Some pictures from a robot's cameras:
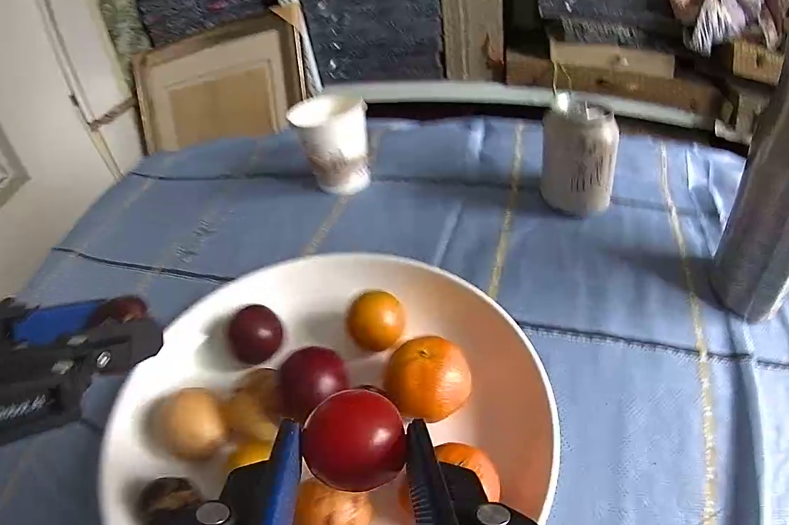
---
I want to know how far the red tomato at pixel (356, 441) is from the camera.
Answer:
109 mm
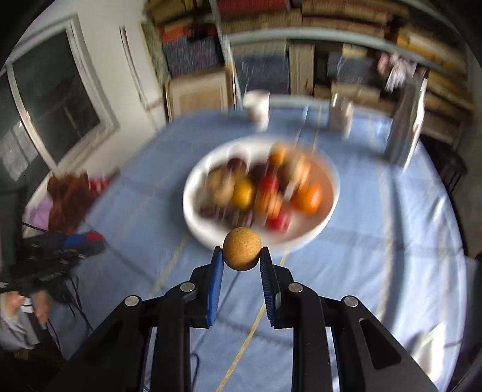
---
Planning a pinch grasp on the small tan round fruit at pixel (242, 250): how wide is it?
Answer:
24 mm
